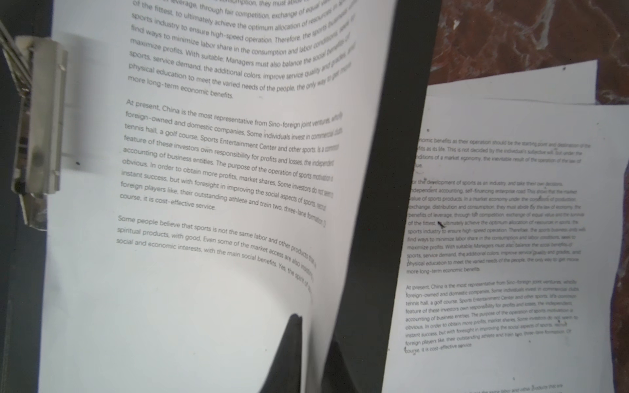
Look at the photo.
the spot at column 482, row 104 depth from viewpoint - 159 millimeters.
the spot at column 457, row 317 depth - 165 millimeters.
the spot at column 189, row 102 camera range - 132 millimeters.
the spot at column 566, row 100 camera distance - 167 millimeters.
sensor-to-spot at column 570, row 75 distance - 167 millimeters.
the spot at column 374, row 279 distance to camera - 155 millimeters.
depth to the spot at column 187, row 168 - 134 millimeters.
line length the spot at column 566, row 100 to the spot at column 482, row 104 - 71 millimeters.
